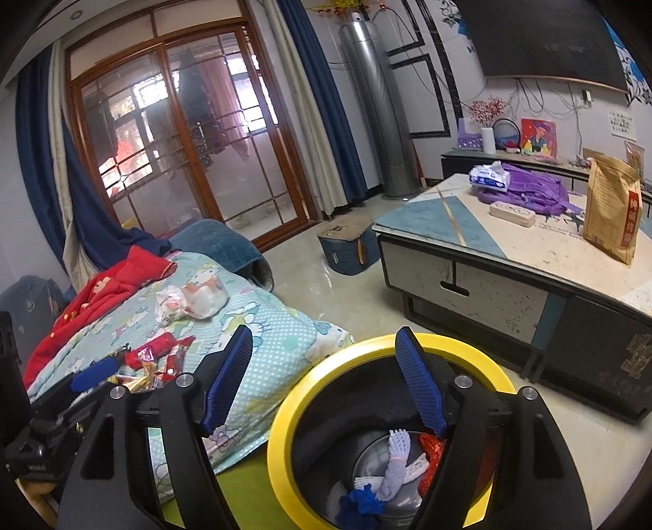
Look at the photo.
(1) How do the spot at pixel (271, 71) and the spot at pixel (507, 270) compare, which is closer to the camera?
Solution: the spot at pixel (507, 270)
(2) Estimate the distance between the camera and the spot at pixel (243, 255).
Solution: ~104cm
(3) Tell me how far into the scene the spot at pixel (437, 168) sits, measured from the camera.
Solution: ~210cm
(4) Figure out whether the spot at pixel (485, 106) or the spot at pixel (416, 184) is nearer the camera.
Solution: the spot at pixel (485, 106)
(5) From this vantage point, how far off is the spot at pixel (148, 255)?
Solution: ~60cm
